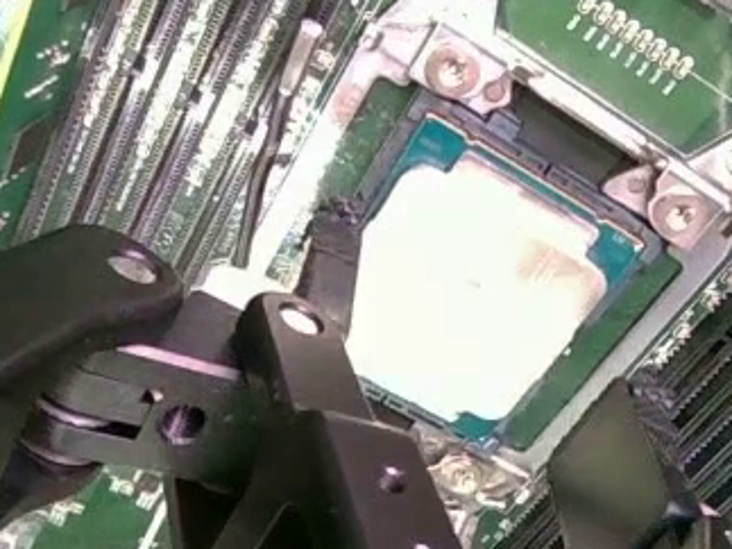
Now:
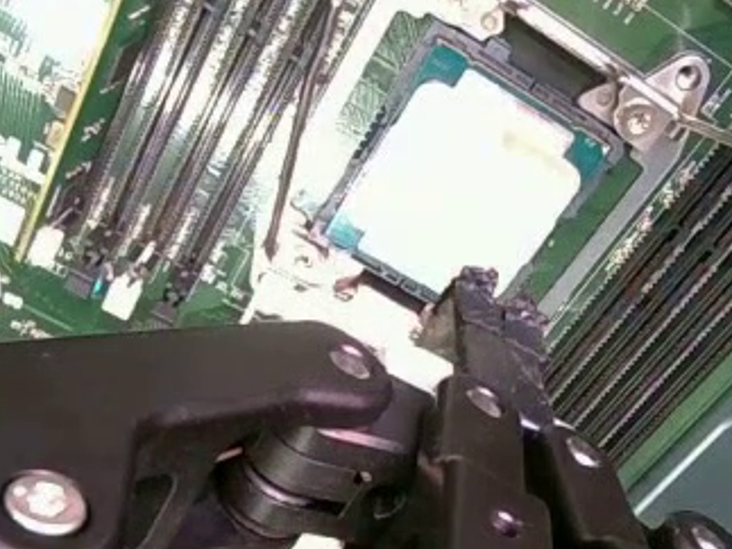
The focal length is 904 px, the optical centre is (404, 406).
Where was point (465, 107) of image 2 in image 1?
[462, 197]
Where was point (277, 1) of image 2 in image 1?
[224, 65]
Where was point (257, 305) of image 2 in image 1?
hidden
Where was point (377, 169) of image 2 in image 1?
hidden
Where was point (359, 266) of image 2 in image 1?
hidden
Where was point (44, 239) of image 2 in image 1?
out of view
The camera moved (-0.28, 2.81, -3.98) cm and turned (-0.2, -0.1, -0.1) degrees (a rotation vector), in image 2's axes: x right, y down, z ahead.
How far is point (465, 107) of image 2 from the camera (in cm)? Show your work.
Same point in image 1: (462, 197)
Lens distortion: small
Without the rotation = (462, 197) rotated by (0.2, 0.1, 0.1) degrees = (464, 194)
Disparity in y = 194 - 107 = 87 px
Pixels from centre = 194 - 406 = -212 px
Depth = (focal length × move down - pixels from centre × move ahead) / disparity = (904 × 2.81 - (-212) × (-3.98)) / 87 = (2540.24 - 843.76) / 87 = 1696.48 / 87 = 19.5 cm
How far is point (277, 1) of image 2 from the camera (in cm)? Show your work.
Same point in image 1: (224, 65)
Lens distortion: small
Without the rotation = (224, 65) rotated by (0.2, 0.1, 0.1) degrees = (226, 61)
Disparity in y = 61 - 1 = 60 px
Pixels from centre = 61 - 406 = -345 px
Depth = (focal length × move down - pixels from centre × move ahead) / disparity = (904 × 2.81 - (-345) × (-3.98)) / 60 = (2540.24 - 1373.1) / 60 = 1167.14 / 60 = 19.5 cm
